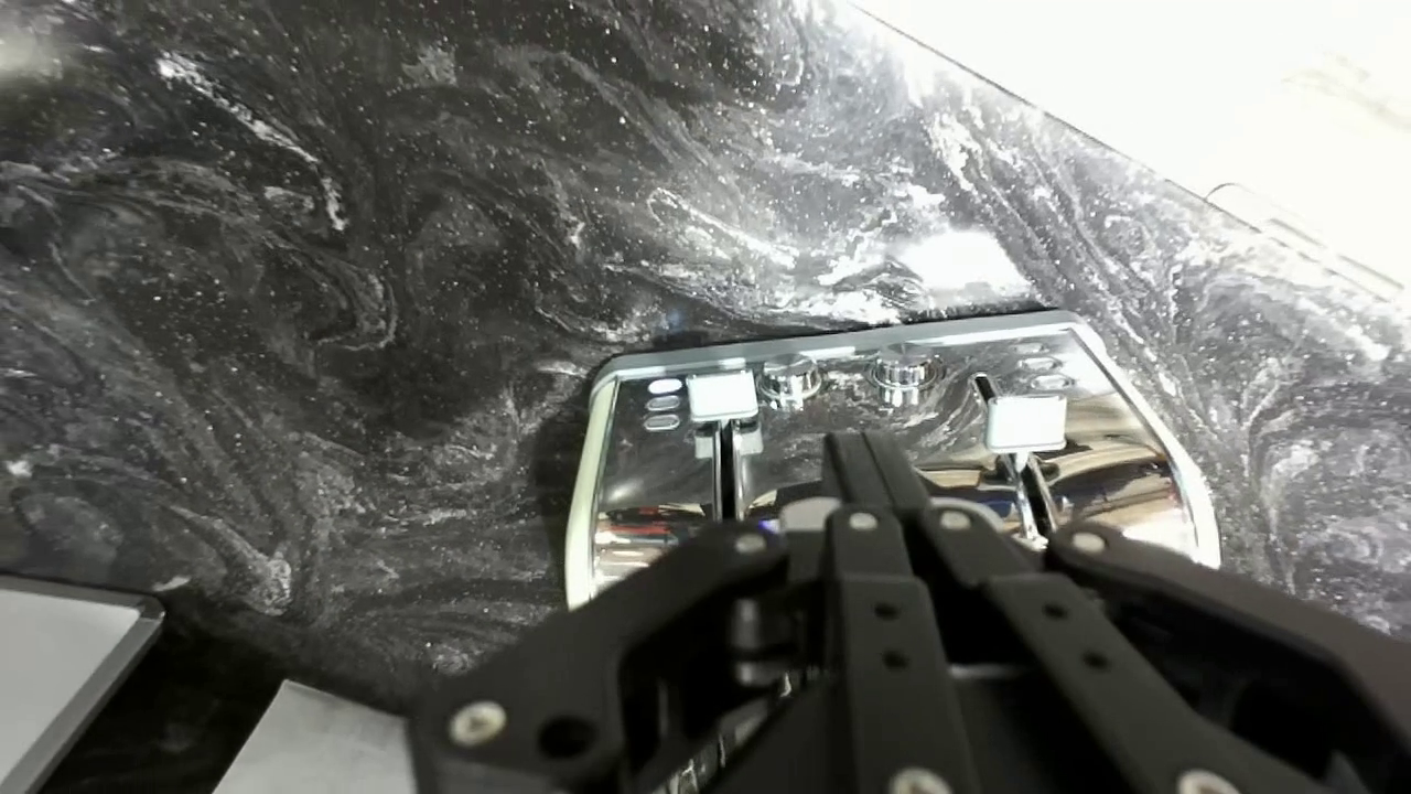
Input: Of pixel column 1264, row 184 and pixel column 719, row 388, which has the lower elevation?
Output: Pixel column 1264, row 184
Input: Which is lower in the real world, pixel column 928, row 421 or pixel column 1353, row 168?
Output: Pixel column 1353, row 168
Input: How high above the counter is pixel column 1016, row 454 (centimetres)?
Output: 13.5 centimeters
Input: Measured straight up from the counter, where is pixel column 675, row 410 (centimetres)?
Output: 7.1 centimeters
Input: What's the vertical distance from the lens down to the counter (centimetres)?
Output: 41.3 centimeters
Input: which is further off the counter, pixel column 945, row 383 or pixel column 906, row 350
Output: Pixel column 945, row 383
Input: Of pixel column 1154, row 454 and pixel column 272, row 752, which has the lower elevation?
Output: Pixel column 272, row 752
